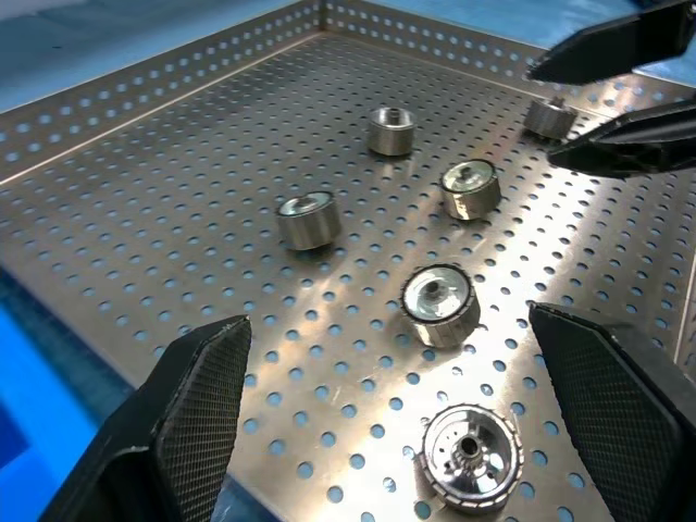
deeper object, the roller at (469, 474) vs the surface at (271, 409) - The surface at (271, 409)
camera depth of the surface at (497, 360) - 21.1 centimeters
which farther the surface at (474, 367) vs the surface at (600, 346) - The surface at (474, 367)
farther one between the surface at (264, 225) and the surface at (455, 460) - The surface at (264, 225)
camera range to the surface at (435, 331) - 20.2 centimeters
